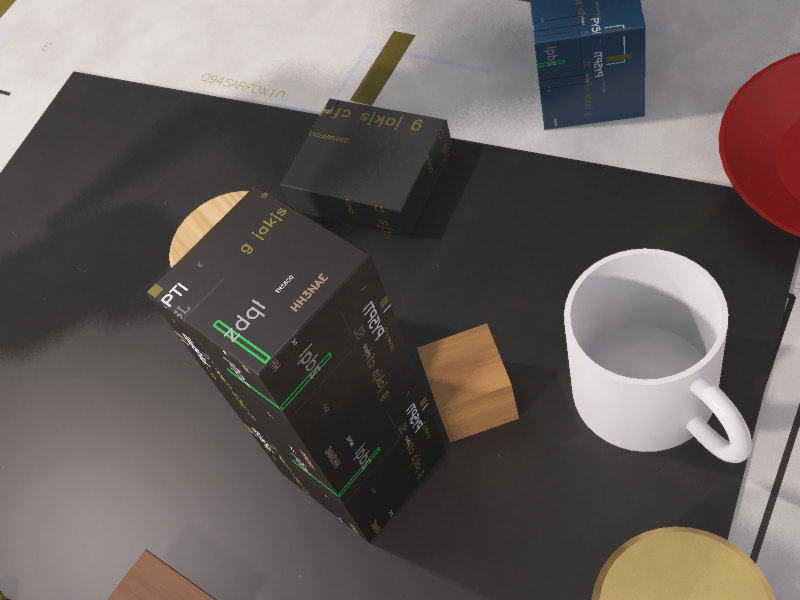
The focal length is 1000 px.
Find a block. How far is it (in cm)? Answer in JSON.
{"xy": [468, 382], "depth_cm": 54.1}
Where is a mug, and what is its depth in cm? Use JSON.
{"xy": [651, 339], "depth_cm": 57.6}
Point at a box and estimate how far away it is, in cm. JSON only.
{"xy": [306, 356], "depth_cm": 40.6}
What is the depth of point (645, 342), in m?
0.575
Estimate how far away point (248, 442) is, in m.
0.596
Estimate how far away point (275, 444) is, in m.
0.503
